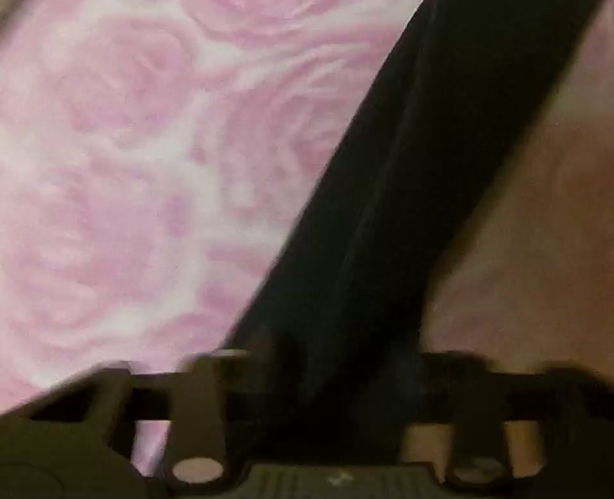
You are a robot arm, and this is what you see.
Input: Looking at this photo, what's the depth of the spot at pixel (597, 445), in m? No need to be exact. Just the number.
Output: 0.06
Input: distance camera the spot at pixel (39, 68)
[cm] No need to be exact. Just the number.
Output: 29
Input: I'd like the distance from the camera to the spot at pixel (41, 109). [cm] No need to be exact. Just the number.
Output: 28
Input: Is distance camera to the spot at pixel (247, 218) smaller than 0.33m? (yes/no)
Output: yes
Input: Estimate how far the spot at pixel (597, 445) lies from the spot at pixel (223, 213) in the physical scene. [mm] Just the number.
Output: 182
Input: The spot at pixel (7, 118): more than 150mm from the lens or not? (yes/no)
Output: yes
